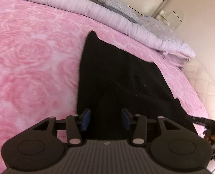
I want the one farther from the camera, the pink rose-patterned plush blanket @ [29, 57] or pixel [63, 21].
pixel [63, 21]

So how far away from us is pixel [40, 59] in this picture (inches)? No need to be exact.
8

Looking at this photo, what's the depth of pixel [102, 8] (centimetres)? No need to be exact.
52

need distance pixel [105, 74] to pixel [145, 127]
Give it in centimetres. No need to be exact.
19

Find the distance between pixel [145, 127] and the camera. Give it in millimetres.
76

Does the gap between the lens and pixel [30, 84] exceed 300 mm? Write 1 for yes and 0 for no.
0

